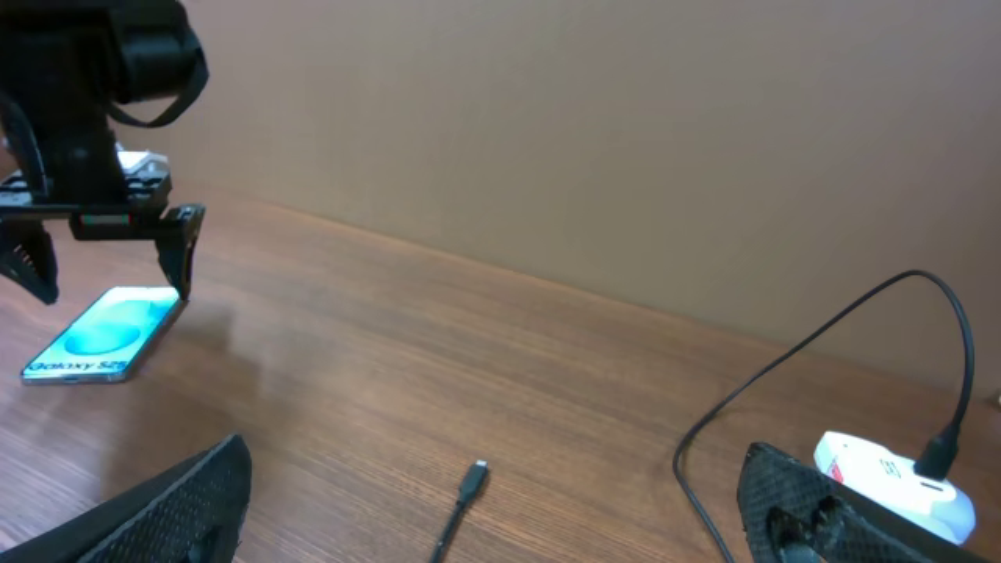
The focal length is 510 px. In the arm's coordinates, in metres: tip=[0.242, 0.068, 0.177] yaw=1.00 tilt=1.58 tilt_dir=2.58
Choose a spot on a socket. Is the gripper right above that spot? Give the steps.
Socket: at (892, 476)
Going straight down, the gripper lands: below the image
Gap right in the image ≈ 0.260 m
Gap up in the image ≈ 0.161 m
Image right, in the arm's axes = (cos(yaw), sin(yaw)) = (cos(1.00), sin(1.00)) = (0.540, 0.841)
Image up, in the arm's axes = (-sin(yaw), cos(yaw)) = (-0.841, 0.540)
Move = gap right · image right + gap up · image up = 0.260 · (0.540, 0.841) + 0.161 · (-0.841, 0.540) = (0.005, 0.306) m
Target = tip + move = (0.242, 0.068) + (0.005, 0.306) = (0.247, 0.374) m
Distance to move = √(0.005² + 0.306²) = 0.306 m
Lined up (within 0.02 m)? 0.306 ≥ 0.02, so no
